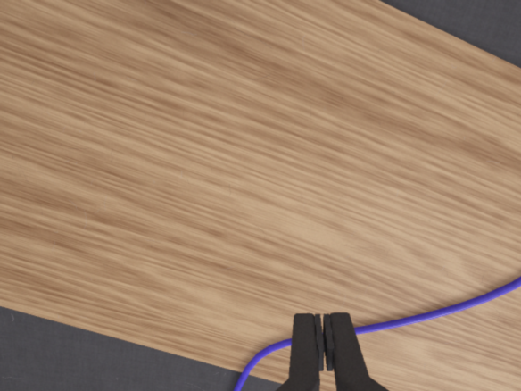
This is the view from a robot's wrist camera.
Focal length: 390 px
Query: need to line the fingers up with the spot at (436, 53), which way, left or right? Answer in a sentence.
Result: In the photo, the spot at (436, 53) is found to the right of the gripper.
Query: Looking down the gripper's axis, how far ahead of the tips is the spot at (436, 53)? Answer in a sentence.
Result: The remaining forward travel before the fingers are even with the spot at (436, 53) is 8.3 cm.
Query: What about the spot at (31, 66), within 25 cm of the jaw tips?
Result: yep
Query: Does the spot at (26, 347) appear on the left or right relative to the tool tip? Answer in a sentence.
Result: In the photo, the spot at (26, 347) is found to the left of the gripper.
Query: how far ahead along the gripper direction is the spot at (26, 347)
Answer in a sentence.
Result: The gripper's remaining advance to be level with the spot at (26, 347) is 9.0 cm.
